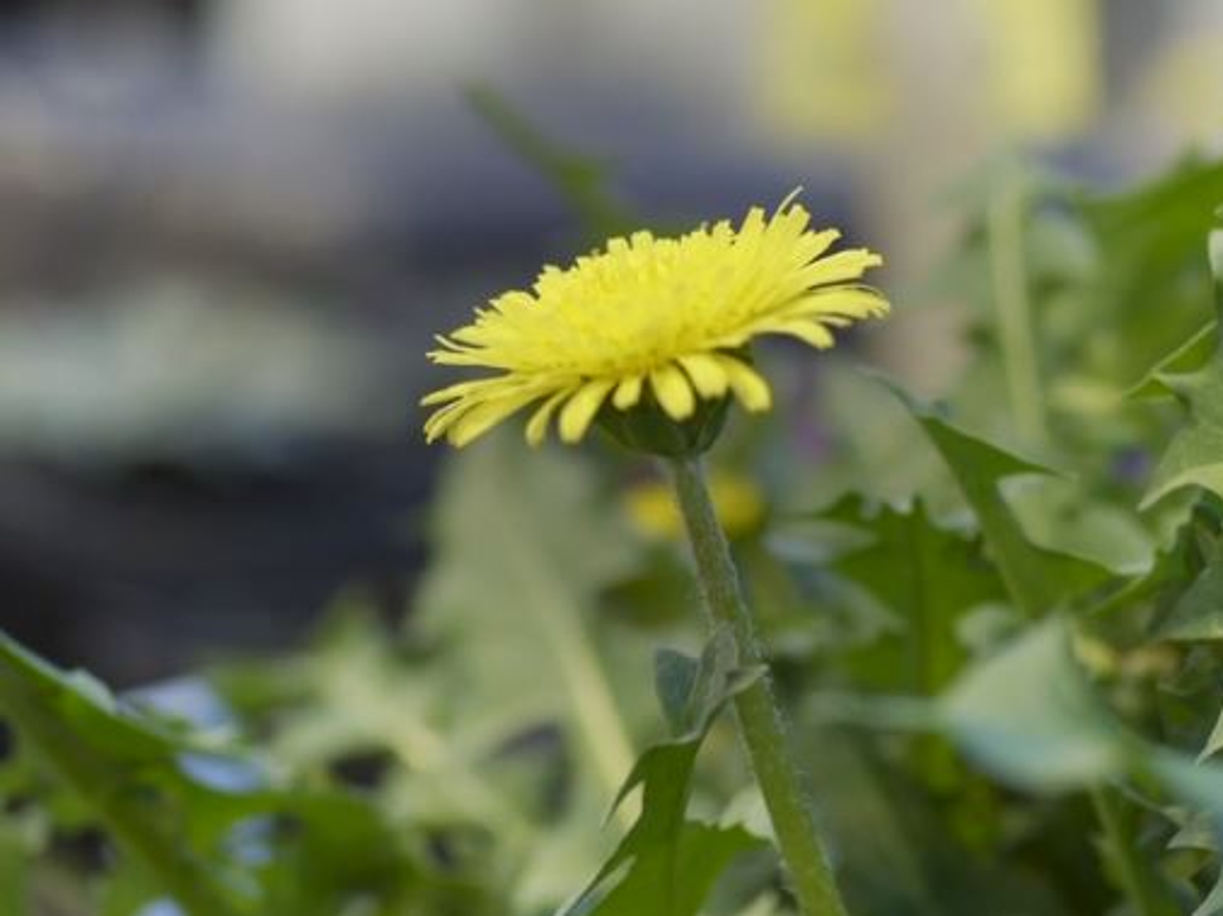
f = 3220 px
| estimated 3D distance, the yellow petal at 482,416 to the yellow dandelion flower at 651,325 | 1.7 centimeters |
| nearer the camera, point 941,552 or the yellow petal at 482,416 | The yellow petal at 482,416 |
| the yellow dandelion flower at 651,325 vs point 501,820 farther | Point 501,820 |
| point 557,506 distance from lens | 45.0 centimeters |
| camera range to point 948,588 | 36.1 centimeters |
